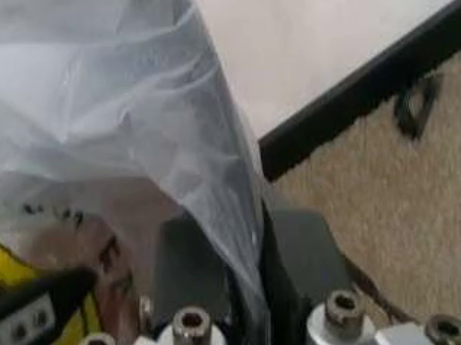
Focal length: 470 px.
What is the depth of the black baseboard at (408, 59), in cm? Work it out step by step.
Real size: about 4.6 cm
Opposite edges: (396, 42), (420, 76)
Size in pixels = sqrt((420 - 396)^2 + (76 - 42)^2) = 42 px
Depth = focal length * real size / size in pixels = 470 * 4.6 / 42 = 51.5 cm
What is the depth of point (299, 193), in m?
0.537
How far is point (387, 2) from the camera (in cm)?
49.3
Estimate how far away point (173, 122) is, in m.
0.115
